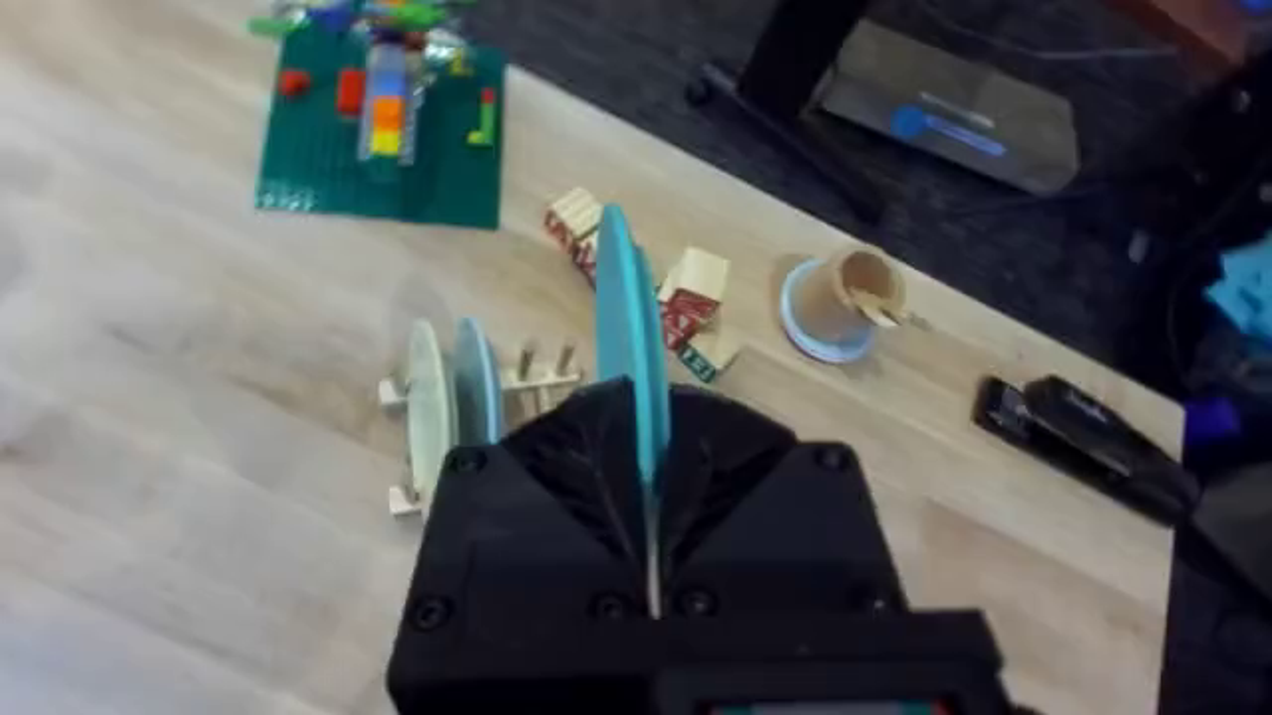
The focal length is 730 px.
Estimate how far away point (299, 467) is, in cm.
43.7
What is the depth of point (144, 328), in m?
0.443
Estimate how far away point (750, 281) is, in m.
0.560
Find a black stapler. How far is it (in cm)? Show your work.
Location: (1048, 418)
Endpoints: (982, 382), (1199, 498)
Span in pixels = √((1199 - 982)² + (498 - 382)²) = 246 px
True span ≈ 18.3 cm
Distance from the camera = focal length × true span / span in pixels = 730 × 18.3 / 246 = 54.3 cm
